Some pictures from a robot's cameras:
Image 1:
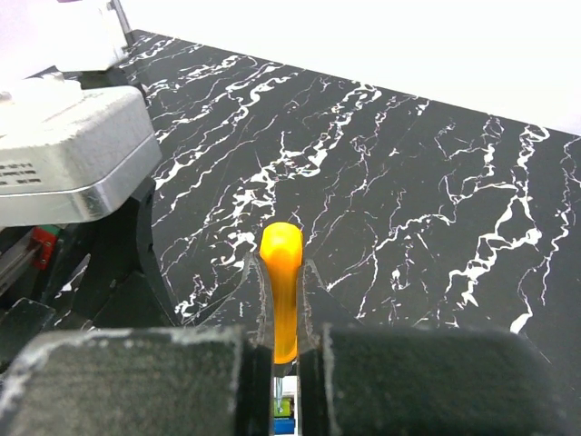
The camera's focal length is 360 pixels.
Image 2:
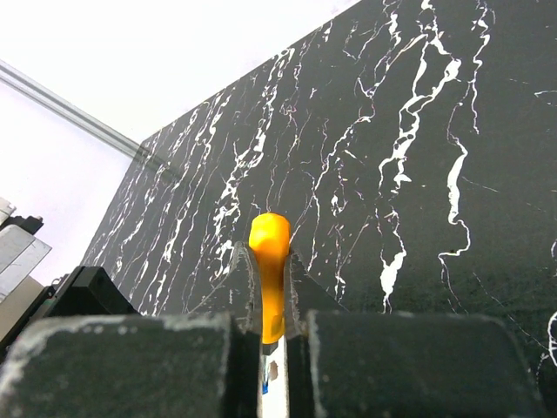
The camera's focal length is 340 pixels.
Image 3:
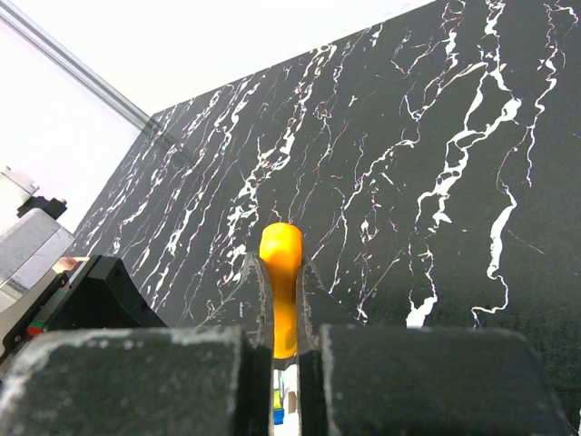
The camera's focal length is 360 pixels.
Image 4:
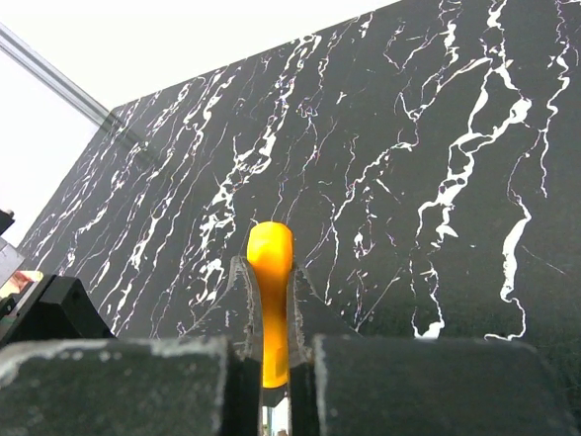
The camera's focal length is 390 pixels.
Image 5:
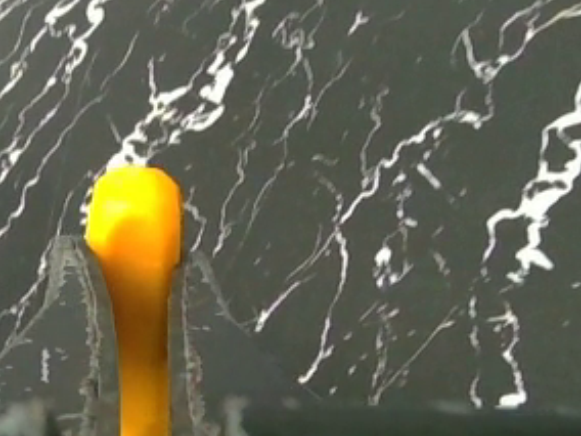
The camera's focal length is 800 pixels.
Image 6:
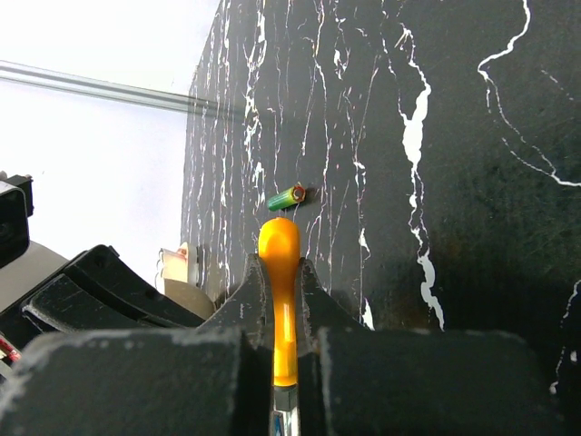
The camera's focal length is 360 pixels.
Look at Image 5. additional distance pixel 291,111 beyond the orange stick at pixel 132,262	29.4cm
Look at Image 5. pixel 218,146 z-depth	42.4cm
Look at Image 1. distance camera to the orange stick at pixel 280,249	12.4cm
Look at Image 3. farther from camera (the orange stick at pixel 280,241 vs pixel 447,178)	pixel 447,178
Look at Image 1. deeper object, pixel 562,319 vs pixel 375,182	pixel 375,182
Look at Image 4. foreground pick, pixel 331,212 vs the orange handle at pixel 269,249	the orange handle at pixel 269,249
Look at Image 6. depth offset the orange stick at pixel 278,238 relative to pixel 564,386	4.7cm
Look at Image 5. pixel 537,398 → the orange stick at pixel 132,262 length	19.7cm
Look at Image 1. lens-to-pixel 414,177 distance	36.9cm
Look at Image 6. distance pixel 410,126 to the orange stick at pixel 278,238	6.7cm
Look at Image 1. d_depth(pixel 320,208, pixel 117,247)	17.2cm
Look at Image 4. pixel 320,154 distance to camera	33.8cm
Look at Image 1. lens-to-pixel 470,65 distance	41.8cm
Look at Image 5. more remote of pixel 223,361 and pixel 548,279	pixel 548,279
